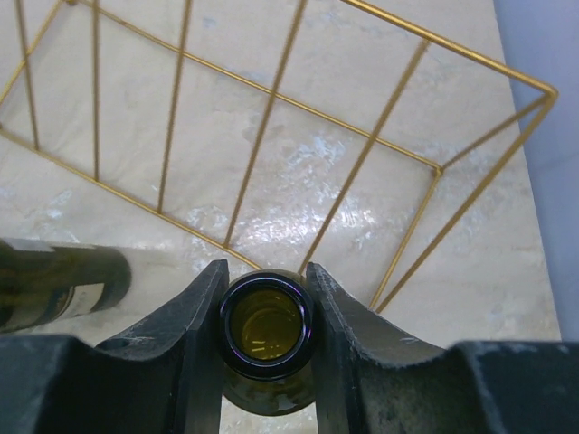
Along the viewing direction, how far away is the spot at pixel (341,242)? Reply in plain English.
Roughly 0.443 m.

Is the spot at pixel (105,372) nearer to the point the photo was taken from than the spot at pixel (166,99)? Answer yes or no.
Yes

camera to the spot at pixel (414,285) distance pls
Reply in plain English.
About 0.435 m from the camera.

in the picture how much farther away the spot at pixel (423,161) is than the spot at pixel (315,306)
Reply in plain English.
Close to 0.331 m.

From the camera, how far is the spot at pixel (62,255)? Reply in plain English.
0.327 m from the camera.

Please estimate how far the spot at pixel (423,161) lies from the spot at pixel (414,285). Reply in plain English.
It comes to 0.137 m.

